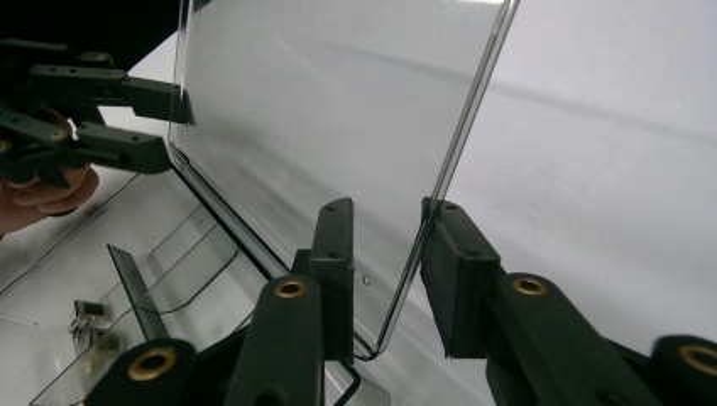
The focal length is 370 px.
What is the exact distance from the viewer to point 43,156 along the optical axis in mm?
154

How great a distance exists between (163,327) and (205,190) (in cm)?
7.2

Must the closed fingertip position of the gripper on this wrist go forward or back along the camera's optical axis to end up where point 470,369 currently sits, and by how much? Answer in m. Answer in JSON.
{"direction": "forward", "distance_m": 0.021}

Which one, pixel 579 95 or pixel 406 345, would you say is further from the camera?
pixel 579 95

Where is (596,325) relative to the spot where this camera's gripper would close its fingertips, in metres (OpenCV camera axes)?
(0.075, 0.034, 0.015)

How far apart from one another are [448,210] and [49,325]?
0.246m

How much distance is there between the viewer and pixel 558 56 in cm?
20.3

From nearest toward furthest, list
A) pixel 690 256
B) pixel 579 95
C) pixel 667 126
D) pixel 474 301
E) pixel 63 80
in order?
pixel 474 301
pixel 690 256
pixel 667 126
pixel 579 95
pixel 63 80

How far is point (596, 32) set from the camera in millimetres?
203

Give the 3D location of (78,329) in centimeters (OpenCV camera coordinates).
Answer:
(-16.2, 7.3, 21.2)

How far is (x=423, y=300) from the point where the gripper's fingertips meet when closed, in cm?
5.6

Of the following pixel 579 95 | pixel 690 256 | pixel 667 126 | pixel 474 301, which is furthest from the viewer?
pixel 579 95

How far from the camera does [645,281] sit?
12.9cm

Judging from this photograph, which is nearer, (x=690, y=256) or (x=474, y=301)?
(x=474, y=301)

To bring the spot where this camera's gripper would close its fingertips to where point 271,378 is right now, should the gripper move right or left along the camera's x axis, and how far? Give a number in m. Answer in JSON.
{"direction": "left", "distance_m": 0.021}

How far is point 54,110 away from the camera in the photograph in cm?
21.7

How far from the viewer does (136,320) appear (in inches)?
7.15

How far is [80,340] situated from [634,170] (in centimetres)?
30.0

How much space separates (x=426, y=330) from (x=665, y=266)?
0.088 meters

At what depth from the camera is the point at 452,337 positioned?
7.7 centimetres

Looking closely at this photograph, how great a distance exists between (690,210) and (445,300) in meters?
0.122

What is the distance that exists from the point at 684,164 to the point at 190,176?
22.4cm

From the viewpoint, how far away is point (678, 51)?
17.7cm

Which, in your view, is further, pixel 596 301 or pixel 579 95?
pixel 579 95

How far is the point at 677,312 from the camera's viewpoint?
12.1cm

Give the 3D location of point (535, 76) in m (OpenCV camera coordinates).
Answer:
(0.098, -0.070, 0.201)

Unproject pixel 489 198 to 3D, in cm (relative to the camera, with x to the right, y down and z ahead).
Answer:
(6.1, -0.3, 17.0)
